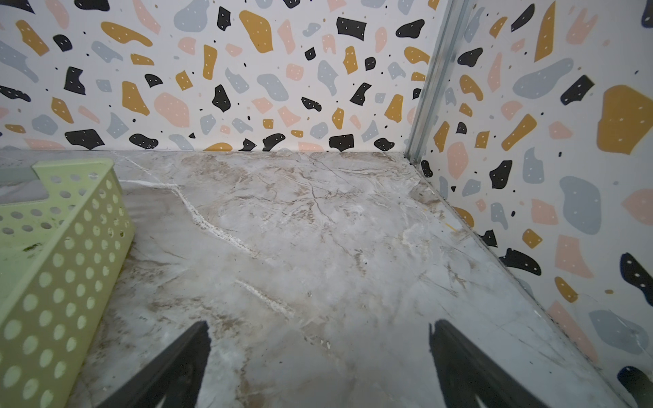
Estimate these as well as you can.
Camera-to-bin range? Answer: about 14.7 cm
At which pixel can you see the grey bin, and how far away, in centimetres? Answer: I can't tell, because I don't see any grey bin.
How much distance separates the camera from pixel column 473, row 211? Answer: about 38.5 cm
Looking at this photo, would you say pixel column 414, row 181 is nearer to the camera than pixel column 274, row 337? True or false? Answer: false
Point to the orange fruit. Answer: This image doesn't seem to have an orange fruit in it.
